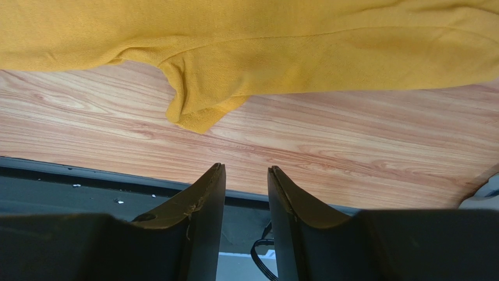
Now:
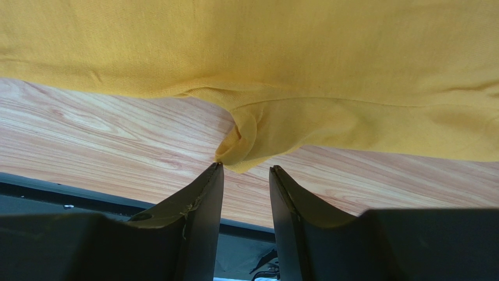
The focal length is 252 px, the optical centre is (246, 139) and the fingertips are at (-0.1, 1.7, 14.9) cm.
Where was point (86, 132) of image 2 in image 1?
[66, 111]
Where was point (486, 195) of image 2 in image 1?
[481, 134]
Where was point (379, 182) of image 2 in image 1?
[350, 132]
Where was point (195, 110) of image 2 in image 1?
[144, 77]
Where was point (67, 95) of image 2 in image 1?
[39, 78]
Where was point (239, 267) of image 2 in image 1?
[245, 239]
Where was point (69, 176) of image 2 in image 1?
[67, 156]
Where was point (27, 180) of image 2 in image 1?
[38, 163]
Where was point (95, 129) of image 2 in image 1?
[72, 108]
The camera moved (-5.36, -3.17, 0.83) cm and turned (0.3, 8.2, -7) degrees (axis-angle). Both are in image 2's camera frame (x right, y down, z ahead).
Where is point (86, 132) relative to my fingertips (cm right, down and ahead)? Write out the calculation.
Match in image 1: (66, 111)
Lens distortion: small
Without the rotation = (66, 111) rotated by (-0.3, -8.2, 7) degrees = (11, 82)
Shift in x = 11 - 86 = -75 px
Pixels from centre = 11 - 246 = -235 px
Depth = (focal length * move right - pixels from centre * move ahead) / shift = (252 * (-5.36) - (-235) * 0.83) / (-75) = (-1350.72 - (-195.05)) / (-75) = -1155.67 / (-75) = 15.4 cm
Right of the camera = (x - centre x) * depth / focal length = (86 - 246) * 15.4 / 252 = -9.8 cm
Down from the camera = (y - centre y) * depth / focal length = (132 - 139) * 15.4 / 252 = -0.4 cm
From the fingertips = (right, down, depth) - fingertips = (-9.8, -0.4, 15.4) - (-0.1, 1.7, 14.9) = (-9.7, -2.1, 0.5) cm
Between the fingers? no
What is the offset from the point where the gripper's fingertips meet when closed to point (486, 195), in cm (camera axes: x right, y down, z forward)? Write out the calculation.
Match in image 1: (481, 134)
Lens distortion: small
Without the rotation = (481, 134) rotated by (-0.3, -8.2, 7) degrees = (420, 159)
Shift in x = 420 - 486 = -66 px
Pixels from centre = 420 - 246 = 174 px
Depth = (focal length * move right - pixels from centre * move ahead) / shift = (252 * (-5.36) - 174 * 0.83) / (-66) = (-1350.72 - 144.42) / (-66) = -1495.14 / (-66) = 22.7 cm
Right of the camera ≈ 21.9 cm
Down from the camera ≈ 5.0 cm
From the fingertips = (right, down, depth) - fingertips = (21.9, 5.0, 22.7) - (-0.1, 1.7, 14.9) = (22.0, 3.3, 7.8) cm
Between the fingers? no
